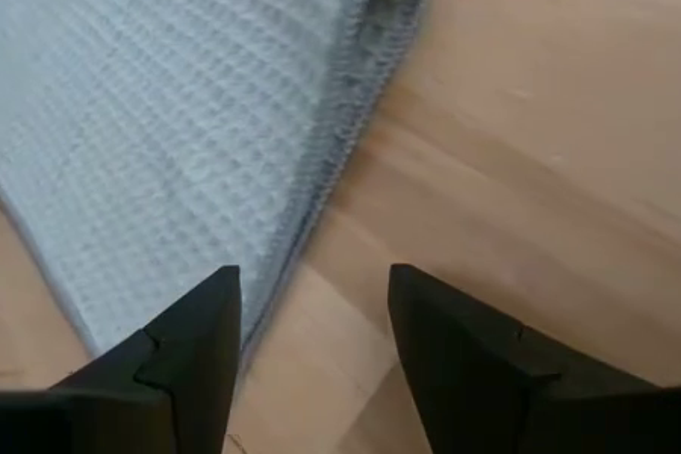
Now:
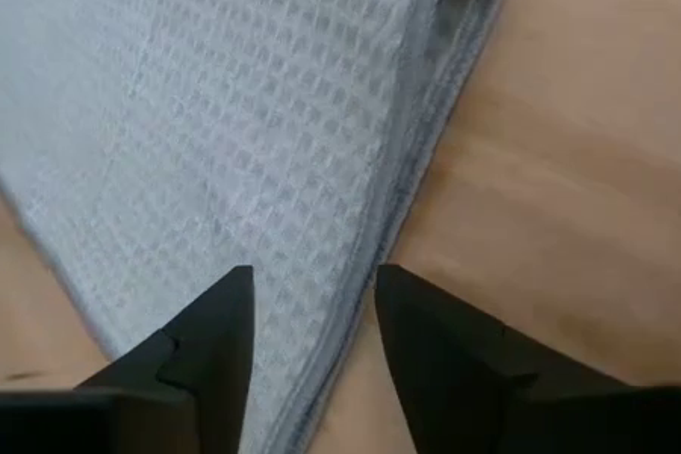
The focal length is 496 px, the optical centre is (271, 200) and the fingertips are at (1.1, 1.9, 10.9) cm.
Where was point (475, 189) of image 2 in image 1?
[393, 171]
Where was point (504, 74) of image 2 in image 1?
[420, 75]
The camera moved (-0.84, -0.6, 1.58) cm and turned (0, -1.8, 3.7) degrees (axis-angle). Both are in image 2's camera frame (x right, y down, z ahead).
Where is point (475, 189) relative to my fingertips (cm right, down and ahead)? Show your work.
Match in image 1: (393, 171)
Lens distortion: small
With the camera's turn undone = (393, 171) rotated by (0, 1.8, -3.7) degrees = (407, 162)
Parallax in x = 407 − 475 = -68 px
Pixels from centre = 407 − 271 = 136 px
Depth = (focal length × move right − pixels from centre × move ahead) ÷ parallax = (496 × (-0.84) − 136 × 1.58) ÷ (-68) = (-416.64 − 214.88) ÷ (-68) = -631.52 ÷ (-68) = 9.3 cm
Right of the camera = (x − centre x) × depth ÷ focal length = (475 − 271) × 9.3 ÷ 496 = 3.8 cm
Down from the camera = (y − centre y) × depth ÷ focal length = (189 − 200) × 9.3 ÷ 496 = -0.2 cm
From the fingertips = (right, down, depth) − fingertips = (3.8, -0.2, 9.3) − (1.1, 1.9, 10.9) = (2.7, -2.1, -1.6) cm
Is that point where the fingertips would close? no
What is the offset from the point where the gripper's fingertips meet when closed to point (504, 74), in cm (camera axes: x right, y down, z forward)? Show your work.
Match in image 1: (420, 75)
Lens distortion: small
With the camera's turn undone = (420, 75) rotated by (0, 1.8, -3.7) degrees = (429, 64)
Parallax in x = 429 − 504 = -75 px
Pixels from centre = 429 − 271 = 158 px
Depth = (focal length × move right − pixels from centre × move ahead) ÷ parallax = (496 × (-0.84) − 158 × 1.58) ÷ (-75) = (-416.64 − 249.64) ÷ (-75) = -666.28 ÷ (-75) = 8.9 cm
Right of the camera = (x − centre x) × depth ÷ focal length = (504 − 271) × 8.9 ÷ 496 = 4.2 cm
Down from the camera = (y − centre y) × depth ÷ focal length = (74 − 200) × 8.9 ÷ 496 = -2.3 cm
From the fingertips = (right, down, depth) − fingertips = (4.2, -2.3, 8.9) − (1.1, 1.9, 10.9) = (3.1, -4.2, -2.0) cm
Is that point where the fingertips would close? no
